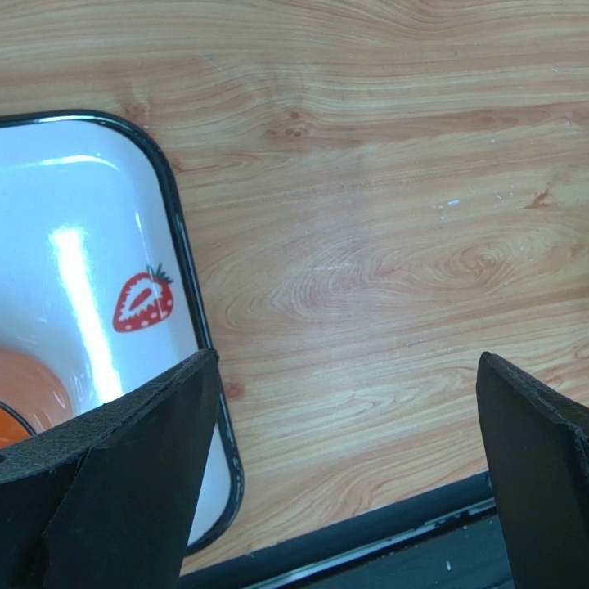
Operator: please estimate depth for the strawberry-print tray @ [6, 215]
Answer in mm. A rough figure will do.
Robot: approx. 281 mm
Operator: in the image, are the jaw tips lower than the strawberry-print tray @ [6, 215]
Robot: yes
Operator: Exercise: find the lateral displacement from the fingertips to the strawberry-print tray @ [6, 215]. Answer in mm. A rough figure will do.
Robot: 184 mm to the left
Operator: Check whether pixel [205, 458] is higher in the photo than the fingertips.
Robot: no
